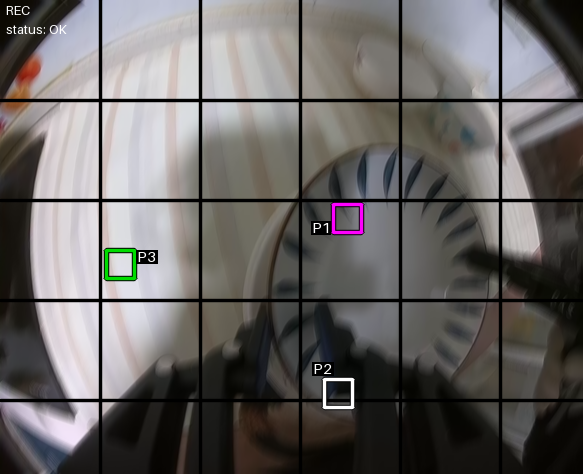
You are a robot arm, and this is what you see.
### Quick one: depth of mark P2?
That's 62 millimetres.

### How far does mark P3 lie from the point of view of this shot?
The depth is 172 millimetres.

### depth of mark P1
It's roughly 137 millimetres from the lens.

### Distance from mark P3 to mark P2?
About 223 millimetres.

